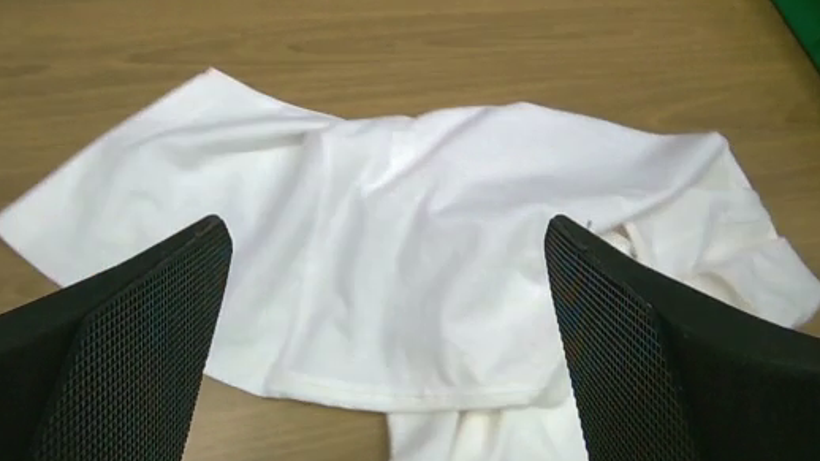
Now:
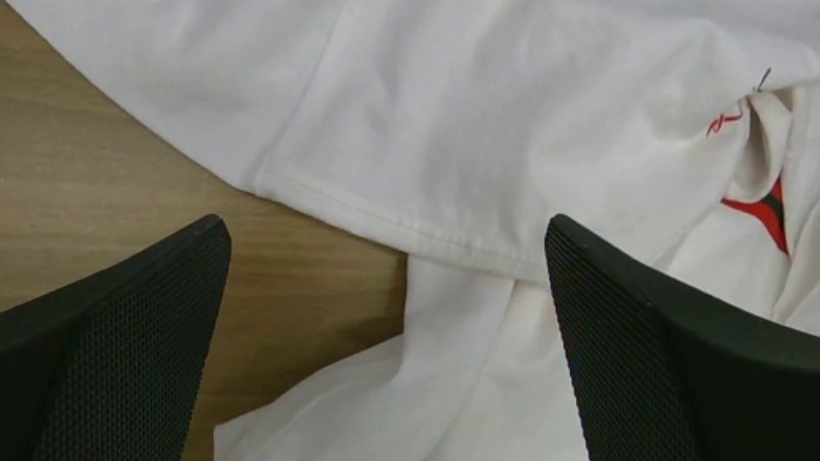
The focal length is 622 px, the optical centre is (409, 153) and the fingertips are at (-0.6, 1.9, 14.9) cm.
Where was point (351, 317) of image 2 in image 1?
out of view
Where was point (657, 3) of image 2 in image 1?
[502, 200]
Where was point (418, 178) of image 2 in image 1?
[379, 358]
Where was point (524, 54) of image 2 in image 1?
[426, 258]
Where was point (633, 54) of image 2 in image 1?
[492, 239]
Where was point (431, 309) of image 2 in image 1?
[407, 448]
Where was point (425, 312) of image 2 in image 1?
[403, 451]
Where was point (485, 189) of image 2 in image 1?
[423, 354]
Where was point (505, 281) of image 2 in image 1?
[451, 413]
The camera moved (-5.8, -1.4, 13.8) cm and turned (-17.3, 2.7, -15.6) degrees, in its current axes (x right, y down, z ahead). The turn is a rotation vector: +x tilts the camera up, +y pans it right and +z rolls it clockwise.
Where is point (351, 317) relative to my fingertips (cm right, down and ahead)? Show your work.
Same point in image 1: out of view, so can't triangulate
Depth by eye ≈ 25.5 cm
Right of the camera = (x - centre x) * depth / focal length = (351 - 409) * 25.5 / 622 = -2.4 cm
Down from the camera = (y - centre y) * depth / focal length = (317 - 153) * 25.5 / 622 = 6.7 cm
Offset = (right, down, depth) - fingertips = (-2.4, 6.7, 25.5) - (-0.6, 1.9, 14.9) = (-1.8, 4.8, 10.6) cm
Would the fingertips close on that exact spot? no
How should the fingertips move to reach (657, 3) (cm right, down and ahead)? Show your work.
Same point in image 1: (502, 200)
Lens distortion: small
Corrected for the turn = (502, 200) rotated by (17.3, -2.7, 15.6) degrees = (483, 32)
Parallax in x = 483 - 657 = -174 px
Pixels from centre = 483 - 409 = 74 px
Depth = (focal length * move right - pixels from centre * move ahead) / parallax = (622 * (-5.8) - 74 * 13.8) / (-174) = (-3607.6 - 1021.2) / (-174) = -4628.8 / (-174) = 26.6 cm
Right of the camera = (x - centre x) * depth / focal length = (657 - 409) * 26.6 / 622 = 10.6 cm
Down from the camera = (y - centre y) * depth / focal length = (3 - 153) * 26.6 / 622 = -6.4 cm
Offset = (right, down, depth) - fingertips = (10.6, -6.4, 26.6) - (-0.6, 1.9, 14.9) = (11.2, -8.3, 11.7) cm
Would the fingertips close on that exact spot? no
